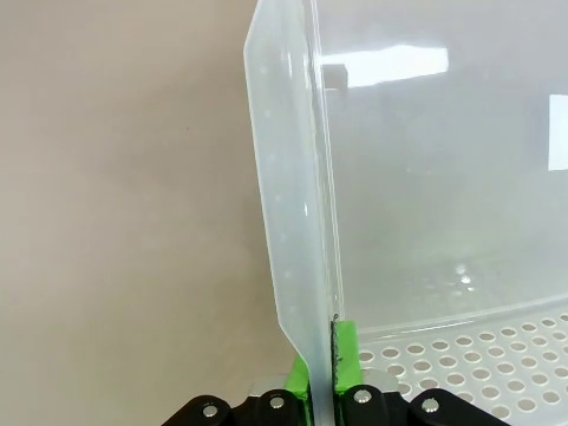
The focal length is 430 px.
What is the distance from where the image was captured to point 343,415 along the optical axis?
0.307 ft

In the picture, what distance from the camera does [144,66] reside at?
189 mm

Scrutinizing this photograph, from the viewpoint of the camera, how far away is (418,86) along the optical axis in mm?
180

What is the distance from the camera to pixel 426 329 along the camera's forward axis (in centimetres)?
20.5

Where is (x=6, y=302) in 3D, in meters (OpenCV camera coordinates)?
(-0.181, 0.057, 0.233)

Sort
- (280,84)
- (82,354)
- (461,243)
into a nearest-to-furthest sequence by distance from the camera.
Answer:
1. (280,84)
2. (461,243)
3. (82,354)

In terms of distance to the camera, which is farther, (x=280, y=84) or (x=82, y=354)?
(x=82, y=354)

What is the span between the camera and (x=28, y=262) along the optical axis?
22.3 centimetres

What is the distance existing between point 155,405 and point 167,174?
145mm

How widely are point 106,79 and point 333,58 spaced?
0.361 feet

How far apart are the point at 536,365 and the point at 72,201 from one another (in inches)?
9.53

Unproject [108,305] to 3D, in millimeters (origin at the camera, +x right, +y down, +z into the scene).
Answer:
(-100, 51, 224)

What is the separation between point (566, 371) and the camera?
0.150 m

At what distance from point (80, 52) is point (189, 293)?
0.137 metres

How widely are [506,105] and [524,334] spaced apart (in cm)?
11.1

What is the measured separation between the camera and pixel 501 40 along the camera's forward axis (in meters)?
0.169

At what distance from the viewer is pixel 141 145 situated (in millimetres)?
199

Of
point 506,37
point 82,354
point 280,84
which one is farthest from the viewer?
point 82,354

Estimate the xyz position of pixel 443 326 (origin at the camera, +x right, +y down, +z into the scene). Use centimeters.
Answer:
(8.1, 5.8, 20.4)

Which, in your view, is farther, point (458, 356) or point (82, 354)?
point (82, 354)

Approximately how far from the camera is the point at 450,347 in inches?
7.30

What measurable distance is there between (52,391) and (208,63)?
0.777 feet
